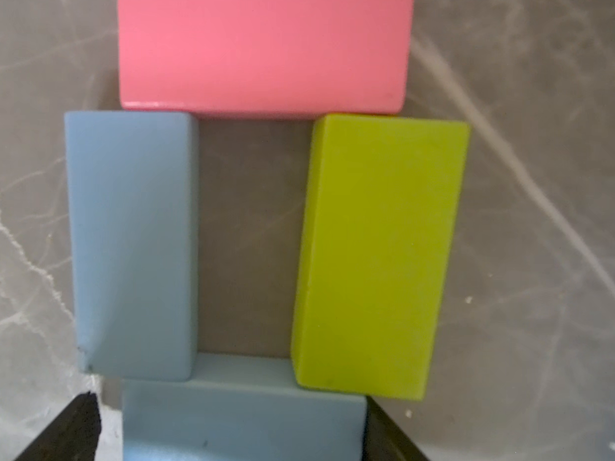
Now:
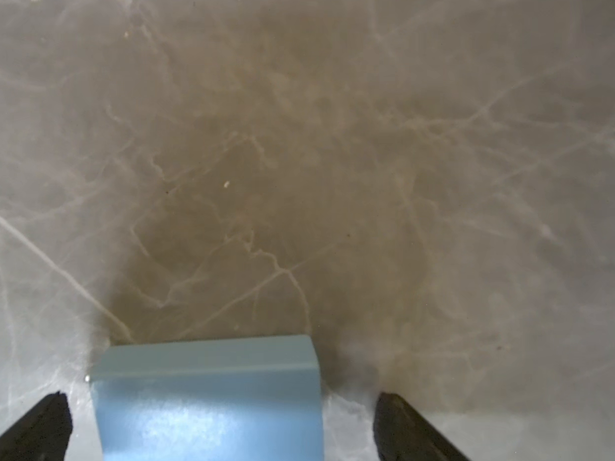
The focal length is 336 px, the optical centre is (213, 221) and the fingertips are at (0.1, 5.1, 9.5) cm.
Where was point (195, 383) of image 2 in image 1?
out of view
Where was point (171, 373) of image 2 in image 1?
out of view
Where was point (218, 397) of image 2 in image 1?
out of view
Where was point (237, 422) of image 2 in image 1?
out of view
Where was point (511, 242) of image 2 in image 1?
out of view
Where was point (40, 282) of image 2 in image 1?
[606, 333]
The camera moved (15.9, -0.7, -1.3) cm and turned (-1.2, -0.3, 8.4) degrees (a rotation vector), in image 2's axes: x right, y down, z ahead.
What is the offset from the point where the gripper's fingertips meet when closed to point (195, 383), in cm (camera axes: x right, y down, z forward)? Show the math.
Match in image 1: out of view, so can't triangulate
Depth ≈ 8.8 cm
Right of the camera ≈ -0.5 cm
Down from the camera ≈ 4.0 cm
Offset = (right, down, depth) - fingertips = (-0.5, 4.0, 8.8) - (0.1, 5.1, 9.5) = (-0.6, -1.1, -0.7) cm
Between the fingers? maybe
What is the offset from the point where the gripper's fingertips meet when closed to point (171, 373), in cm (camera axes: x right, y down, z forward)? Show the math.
Match in image 1: out of view, so can't triangulate
Depth ≈ 8.9 cm
Right of the camera ≈ -1.1 cm
Down from the camera ≈ 3.8 cm
Offset = (right, down, depth) - fingertips = (-1.1, 3.8, 8.9) - (0.1, 5.1, 9.5) = (-1.2, -1.3, -0.6) cm
Between the fingers? maybe
